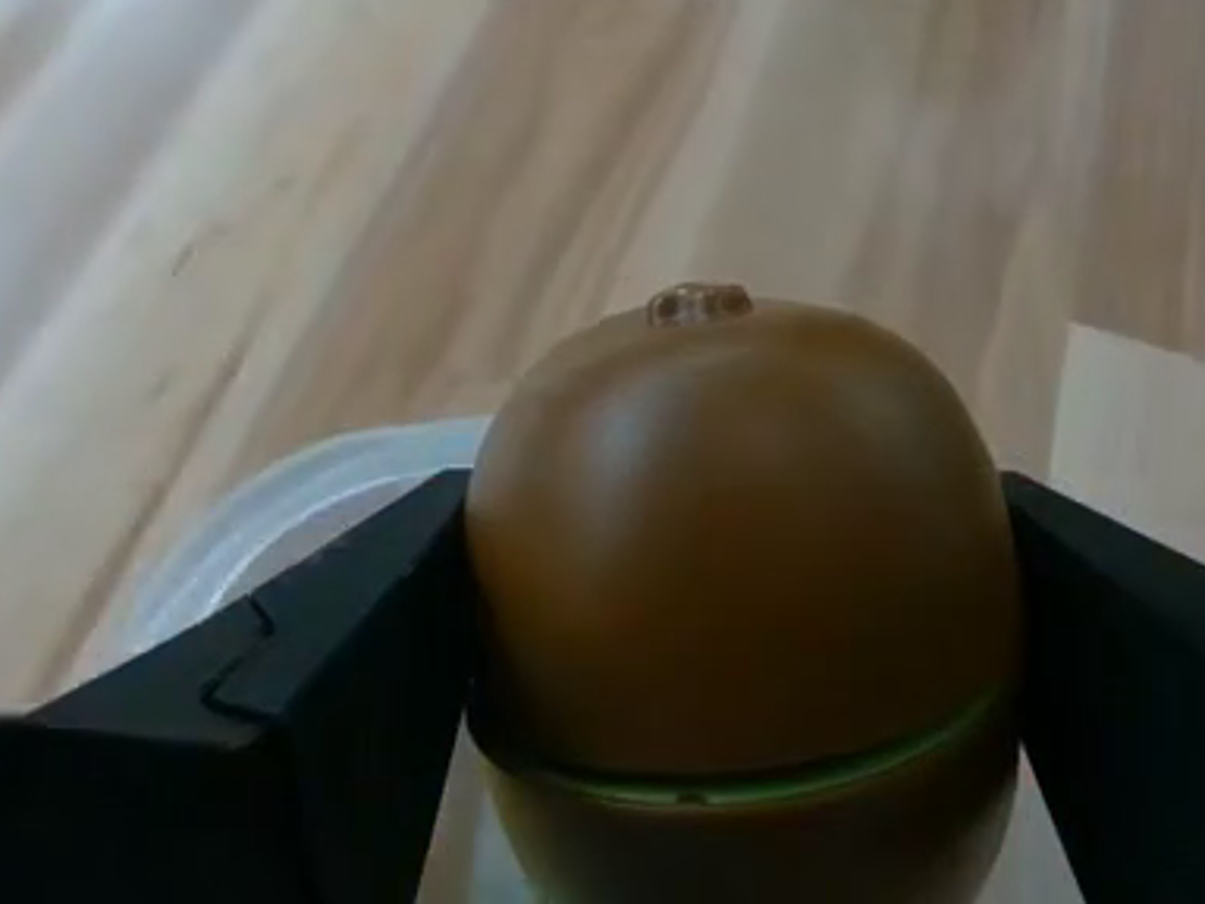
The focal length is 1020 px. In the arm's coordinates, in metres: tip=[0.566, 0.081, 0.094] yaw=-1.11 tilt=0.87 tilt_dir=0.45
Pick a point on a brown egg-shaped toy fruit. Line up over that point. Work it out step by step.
Brown egg-shaped toy fruit: at (745, 528)
Where the gripper would land: (750, 523)
Error right in the image ≈ -0.004 m
Error up in the image ≈ -0.010 m
Image right, in the arm's axes = (cos(yaw), sin(yaw)) = (cos(-1.11), sin(-1.11)) = (0.445, -0.896)
Image up, in the arm's axes = (-sin(yaw), cos(yaw)) = (0.896, 0.445)
Move = error right × image right + error up × image up = -0.004 × (0.445, -0.896) + (-0.010) × (0.896, 0.445) = (-0.011, -0.001) m
Target = tip + move = (0.566, 0.081) + (-0.011, -0.001) = (0.555, 0.080) m
Distance to move = √((-0.011)² + (-0.001)²) = 0.011 m
Lined up already (within 0.02 m)? 0.011 < 0.02, so yes
